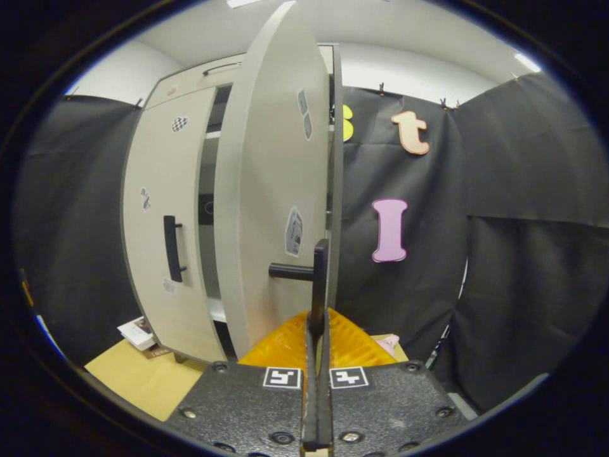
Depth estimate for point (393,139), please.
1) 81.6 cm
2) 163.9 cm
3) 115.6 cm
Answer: 1)
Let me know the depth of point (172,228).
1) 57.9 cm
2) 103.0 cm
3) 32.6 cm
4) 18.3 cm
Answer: 3)
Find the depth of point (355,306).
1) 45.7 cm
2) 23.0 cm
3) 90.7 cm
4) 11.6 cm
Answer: 3)
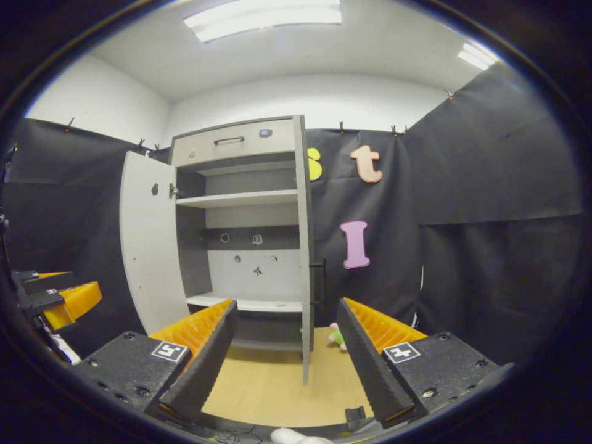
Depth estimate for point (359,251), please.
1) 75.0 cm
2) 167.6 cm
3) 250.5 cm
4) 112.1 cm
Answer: 4)
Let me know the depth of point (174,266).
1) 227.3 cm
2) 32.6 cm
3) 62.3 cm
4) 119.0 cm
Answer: 3)
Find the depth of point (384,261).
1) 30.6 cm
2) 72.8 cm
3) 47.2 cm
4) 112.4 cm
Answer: 4)
